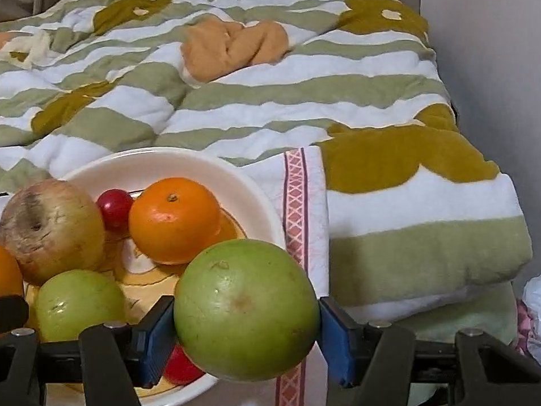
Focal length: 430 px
Looking at the green apple seen at <245, 305>, how wide is it? Round it. Reply in plain English.
Answer:
Around 4 centimeters, I'd say.
depth of the green apple seen at <245, 305>
Round it. Reply in plain English.
Answer:
It's roughly 12 centimeters from the lens.
